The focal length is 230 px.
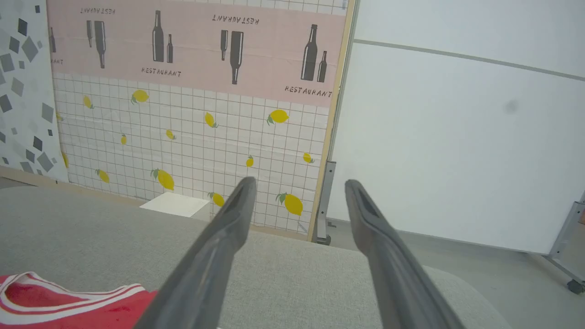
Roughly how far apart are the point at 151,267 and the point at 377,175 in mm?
944

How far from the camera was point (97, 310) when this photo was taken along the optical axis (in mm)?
229

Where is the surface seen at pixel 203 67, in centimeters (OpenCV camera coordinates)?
(-34.4, -36.7, 86.8)

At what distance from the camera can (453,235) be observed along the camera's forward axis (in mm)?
1069

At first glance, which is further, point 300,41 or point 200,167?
point 200,167

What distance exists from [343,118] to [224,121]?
511 mm

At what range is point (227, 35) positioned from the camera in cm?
82.6

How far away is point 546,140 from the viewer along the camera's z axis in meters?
0.90

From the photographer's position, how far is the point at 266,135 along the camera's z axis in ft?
2.95

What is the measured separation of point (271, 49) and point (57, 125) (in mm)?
1102

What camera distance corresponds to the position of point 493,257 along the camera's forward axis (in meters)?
1.08

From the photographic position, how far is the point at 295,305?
30.0 centimetres

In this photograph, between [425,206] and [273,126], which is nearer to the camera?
[273,126]

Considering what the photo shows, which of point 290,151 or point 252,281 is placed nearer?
point 252,281

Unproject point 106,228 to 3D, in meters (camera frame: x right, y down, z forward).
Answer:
(-0.336, 0.119, 0.396)

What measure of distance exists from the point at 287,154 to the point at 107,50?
86.2cm

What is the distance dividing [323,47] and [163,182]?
2.912 feet

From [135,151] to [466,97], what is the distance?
1.44 m

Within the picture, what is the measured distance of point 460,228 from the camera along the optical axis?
1.06 m

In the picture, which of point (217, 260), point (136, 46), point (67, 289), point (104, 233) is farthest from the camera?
point (136, 46)

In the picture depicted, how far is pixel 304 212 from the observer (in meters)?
0.96

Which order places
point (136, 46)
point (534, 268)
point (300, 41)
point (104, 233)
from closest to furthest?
point (104, 233), point (300, 41), point (136, 46), point (534, 268)

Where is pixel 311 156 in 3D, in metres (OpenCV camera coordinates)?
(0.074, -0.024, 0.895)
